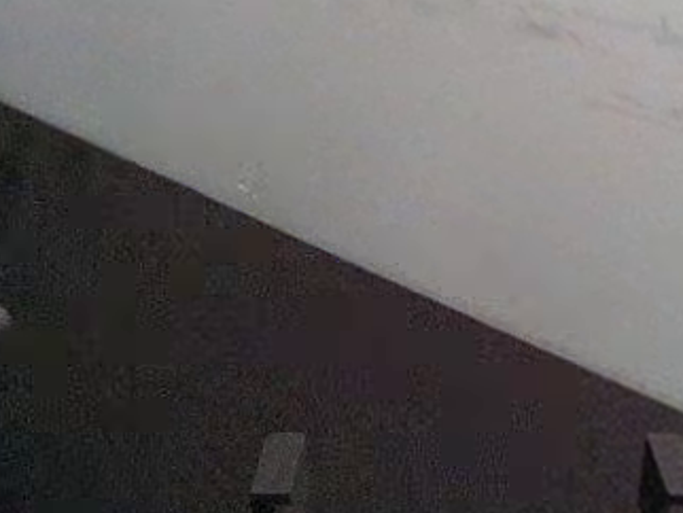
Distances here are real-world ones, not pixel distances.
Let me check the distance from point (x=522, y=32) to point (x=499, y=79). 2.7 centimetres
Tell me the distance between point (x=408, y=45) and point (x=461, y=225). 10.2 centimetres
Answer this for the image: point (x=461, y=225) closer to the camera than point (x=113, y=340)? no
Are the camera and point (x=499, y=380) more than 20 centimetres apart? yes
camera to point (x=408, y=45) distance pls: 42.8 centimetres
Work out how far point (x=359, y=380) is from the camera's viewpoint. 40.1 centimetres
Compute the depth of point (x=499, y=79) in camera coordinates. 41.4 centimetres
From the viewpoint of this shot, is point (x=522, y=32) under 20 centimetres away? no
